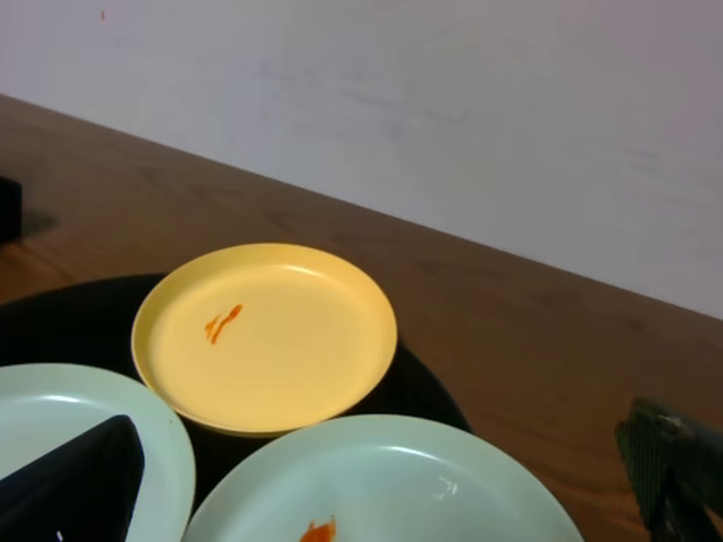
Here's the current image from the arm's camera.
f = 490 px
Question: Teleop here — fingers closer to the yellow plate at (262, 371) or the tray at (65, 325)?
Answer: It's the yellow plate that's closer.

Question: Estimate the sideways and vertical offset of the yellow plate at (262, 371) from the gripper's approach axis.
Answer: Go 7.3 cm to the left and 13.0 cm down.

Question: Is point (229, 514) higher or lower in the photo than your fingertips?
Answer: In the photo, point (229, 514) appears lower than the fingertips.

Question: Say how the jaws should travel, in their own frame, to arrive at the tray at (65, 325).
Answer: The fingertips will meet the tray at (65, 325) after a gripper-frame move of 21.8 cm to the left, 11.0 cm down and 22.6 cm forward.

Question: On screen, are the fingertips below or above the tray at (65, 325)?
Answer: The fingertips appear below the tray at (65, 325) in the picture.

